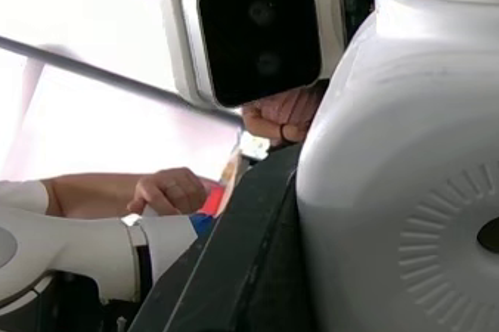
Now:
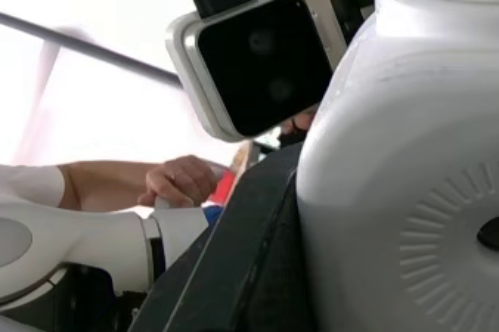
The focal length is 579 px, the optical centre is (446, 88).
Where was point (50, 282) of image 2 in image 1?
[35, 291]
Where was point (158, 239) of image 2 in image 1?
[145, 247]
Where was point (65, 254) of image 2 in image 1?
[51, 261]
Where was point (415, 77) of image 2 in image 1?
moved
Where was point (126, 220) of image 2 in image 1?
[113, 227]
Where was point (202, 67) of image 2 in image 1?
moved
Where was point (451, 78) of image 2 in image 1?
moved
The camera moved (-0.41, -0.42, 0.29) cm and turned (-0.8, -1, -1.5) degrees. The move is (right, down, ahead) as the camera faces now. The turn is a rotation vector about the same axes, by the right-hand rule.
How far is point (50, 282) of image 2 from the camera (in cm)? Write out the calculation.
Match in image 1: (35, 291)
Lens distortion: too large to triangulate
Estimated depth ~ 29.9 cm
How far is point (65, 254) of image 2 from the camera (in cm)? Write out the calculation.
Match in image 1: (51, 261)
Lens distortion: too large to triangulate
Estimated depth ~ 30.8 cm
